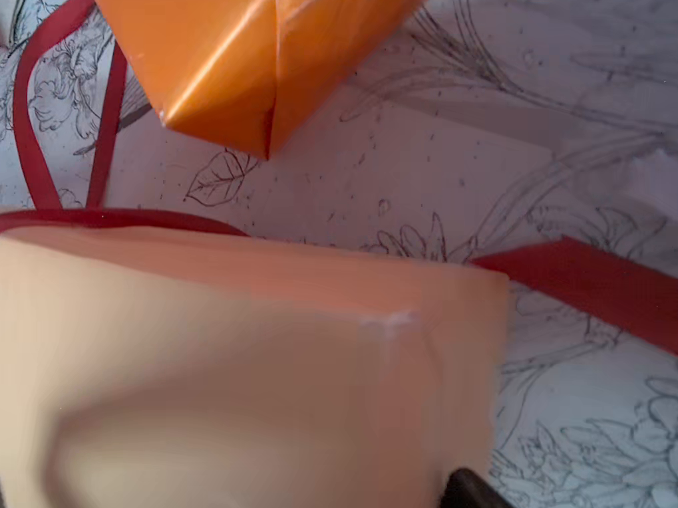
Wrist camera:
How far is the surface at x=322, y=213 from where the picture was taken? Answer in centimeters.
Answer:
I'd estimate 21.4 cm.
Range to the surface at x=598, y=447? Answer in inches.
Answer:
It's roughly 6.9 in from the lens.
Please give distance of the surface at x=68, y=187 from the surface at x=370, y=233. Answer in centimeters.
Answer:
It comes to 22.9 cm.
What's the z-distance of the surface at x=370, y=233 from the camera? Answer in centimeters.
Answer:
It's roughly 20.5 cm from the lens.
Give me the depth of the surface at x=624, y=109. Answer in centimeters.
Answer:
Approximately 17.4 cm.
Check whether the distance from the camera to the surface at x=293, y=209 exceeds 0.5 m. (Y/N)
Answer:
N
